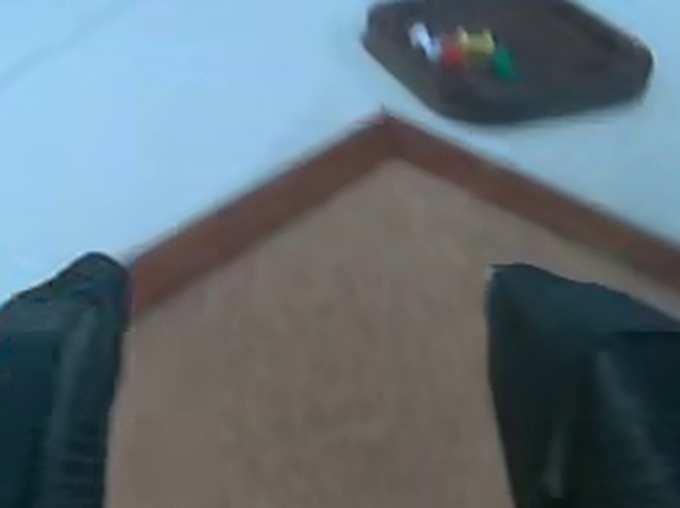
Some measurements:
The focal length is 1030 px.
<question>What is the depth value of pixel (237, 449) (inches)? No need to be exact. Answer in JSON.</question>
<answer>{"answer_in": 8}</answer>
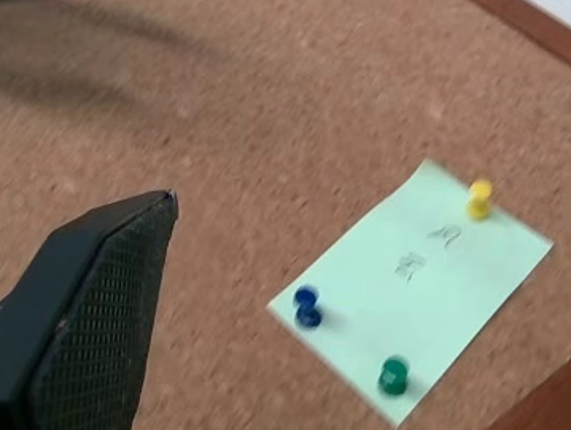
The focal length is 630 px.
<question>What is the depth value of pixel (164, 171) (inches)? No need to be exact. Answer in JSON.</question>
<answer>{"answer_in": 9}</answer>
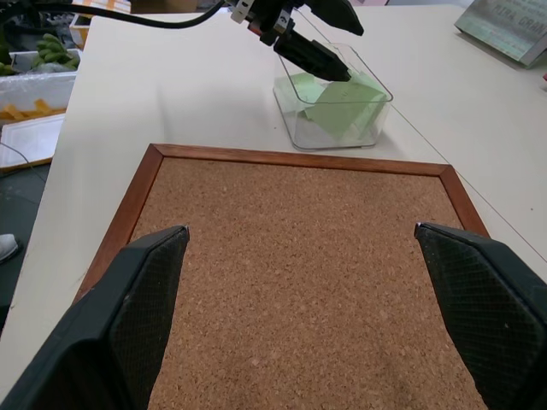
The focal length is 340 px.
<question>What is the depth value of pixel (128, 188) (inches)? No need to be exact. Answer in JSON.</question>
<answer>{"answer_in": 11}</answer>
